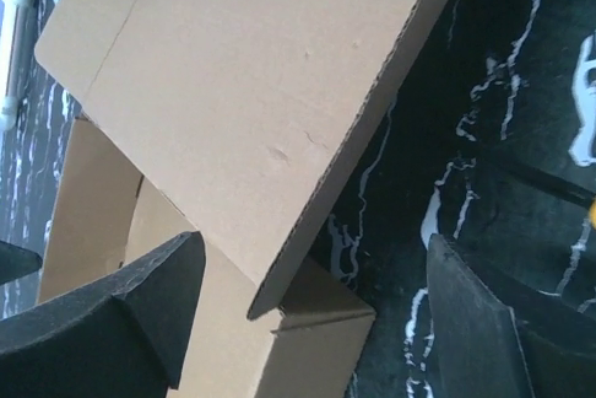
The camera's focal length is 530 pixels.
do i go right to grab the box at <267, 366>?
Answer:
no
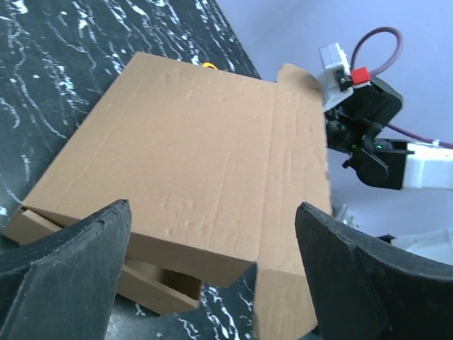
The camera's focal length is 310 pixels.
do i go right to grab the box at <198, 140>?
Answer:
no
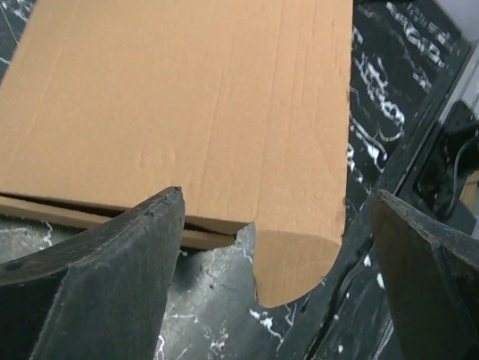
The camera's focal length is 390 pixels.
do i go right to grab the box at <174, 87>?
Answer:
no
